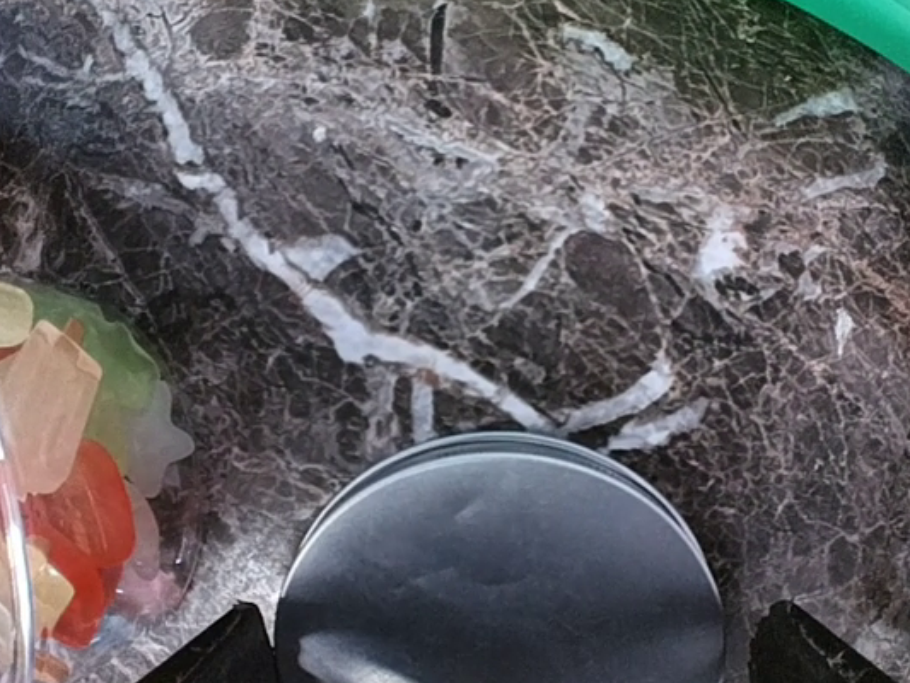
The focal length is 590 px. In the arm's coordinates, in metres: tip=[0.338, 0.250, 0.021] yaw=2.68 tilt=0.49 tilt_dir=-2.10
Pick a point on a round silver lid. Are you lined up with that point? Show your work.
Round silver lid: at (487, 603)
Going straight down, the gripper lands at: (513, 645)
Offset right in the picture ≈ -0.004 m
Offset up in the picture ≈ 0.010 m
Picture right, in the arm's axes = (cos(yaw), sin(yaw)) = (cos(2.68), sin(2.68)) = (-0.895, 0.445)
Picture up, in the arm's axes = (-sin(yaw), cos(yaw)) = (-0.445, -0.895)
Move = offset right × picture right + offset up × picture up = -0.004 × (-0.895, 0.445) + 0.010 × (-0.445, -0.895) = (-0.001, -0.011) m
Target = tip + move = (0.338, 0.250) + (-0.001, -0.011) = (0.337, 0.239) m
Distance to move = √((-0.001)² + (-0.011)²) = 0.011 m
Lined up (within 0.02 m)? 0.011 < 0.02, so yes
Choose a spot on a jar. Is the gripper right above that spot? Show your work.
Jar: at (89, 516)
Going straight down, the gripper lands at: (513, 645)
Offset right in the picture ≈ -0.064 m
Offset up in the picture ≈ 0.026 m
Picture right, in the arm's axes = (cos(yaw), sin(yaw)) = (cos(2.68), sin(2.68)) = (-0.895, 0.445)
Picture up, in the arm's axes = (-sin(yaw), cos(yaw)) = (-0.445, -0.895)
Move = offset right × picture right + offset up × picture up = -0.064 × (-0.895, 0.445) + 0.026 × (-0.445, -0.895) = (0.046, -0.052) m
Target = tip + move = (0.338, 0.250) + (0.046, -0.052) = (0.384, 0.198) m
Distance to move = √(0.046² + (-0.052)²) = 0.069 m
Lined up (within 0.02 m)? 0.069 ≥ 0.02, so no
